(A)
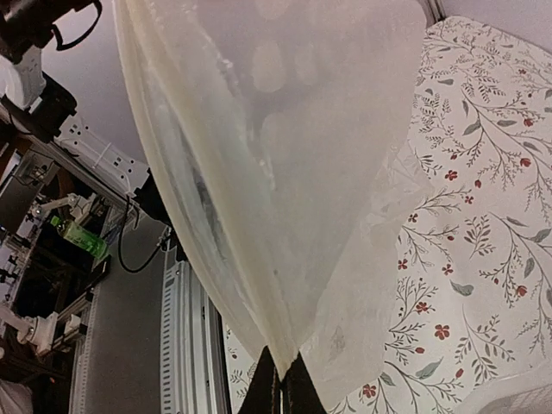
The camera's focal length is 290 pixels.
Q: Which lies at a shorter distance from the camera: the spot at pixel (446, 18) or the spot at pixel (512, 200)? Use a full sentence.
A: Of the spot at pixel (446, 18) and the spot at pixel (512, 200), the shallower in depth is the spot at pixel (512, 200).
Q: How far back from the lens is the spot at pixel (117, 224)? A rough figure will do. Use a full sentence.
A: The spot at pixel (117, 224) lies at roughly 36 inches from the camera.
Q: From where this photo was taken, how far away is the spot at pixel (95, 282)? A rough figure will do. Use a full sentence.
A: The spot at pixel (95, 282) appears at a camera distance of 31 inches.
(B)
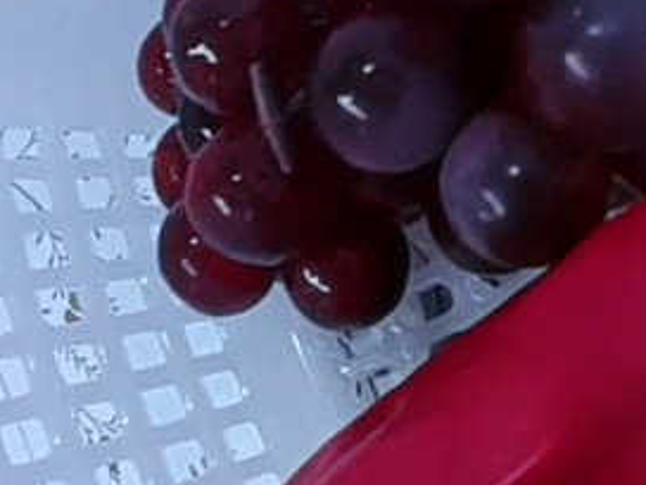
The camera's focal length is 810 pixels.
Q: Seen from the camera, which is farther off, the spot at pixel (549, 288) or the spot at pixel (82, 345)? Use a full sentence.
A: Of the pair the spot at pixel (549, 288) and the spot at pixel (82, 345), the one farther out is the spot at pixel (82, 345).
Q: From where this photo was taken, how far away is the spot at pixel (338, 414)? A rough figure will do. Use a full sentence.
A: From where the picture was taken, the spot at pixel (338, 414) is about 6 inches away.
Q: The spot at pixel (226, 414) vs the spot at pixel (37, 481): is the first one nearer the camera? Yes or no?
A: no
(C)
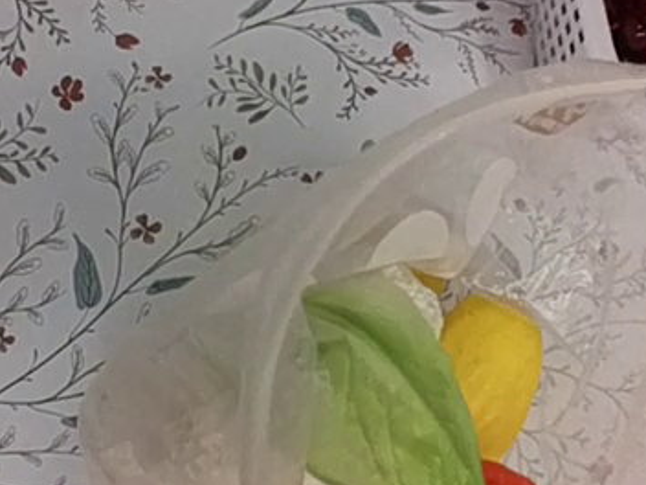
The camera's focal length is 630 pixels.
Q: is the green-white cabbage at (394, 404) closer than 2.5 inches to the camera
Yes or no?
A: no
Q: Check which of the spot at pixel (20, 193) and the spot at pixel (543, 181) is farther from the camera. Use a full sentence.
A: Between the spot at pixel (543, 181) and the spot at pixel (20, 193), the one that lies farther from the camera is the spot at pixel (543, 181).
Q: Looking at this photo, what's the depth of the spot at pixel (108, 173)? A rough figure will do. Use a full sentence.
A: The depth of the spot at pixel (108, 173) is 11 inches.
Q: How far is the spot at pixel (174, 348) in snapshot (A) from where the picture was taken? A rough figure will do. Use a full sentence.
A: The depth of the spot at pixel (174, 348) in snapshot (A) is 17 inches.
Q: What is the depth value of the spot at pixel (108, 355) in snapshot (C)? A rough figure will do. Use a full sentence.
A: The range from the camera to the spot at pixel (108, 355) in snapshot (C) is 11 inches.
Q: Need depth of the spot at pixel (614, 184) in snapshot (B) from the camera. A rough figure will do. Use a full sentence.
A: The camera sees the spot at pixel (614, 184) in snapshot (B) at a depth of 4 inches.
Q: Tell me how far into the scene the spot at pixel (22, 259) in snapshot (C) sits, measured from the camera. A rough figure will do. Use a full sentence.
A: The distance from the camera to the spot at pixel (22, 259) in snapshot (C) is 11 inches.
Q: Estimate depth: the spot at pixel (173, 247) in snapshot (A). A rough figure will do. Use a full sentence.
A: From where the picture was taken, the spot at pixel (173, 247) in snapshot (A) is about 24 inches away.
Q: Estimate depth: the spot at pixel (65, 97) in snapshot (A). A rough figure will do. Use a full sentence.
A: Seen from the camera, the spot at pixel (65, 97) in snapshot (A) lies at a depth of 16 inches.
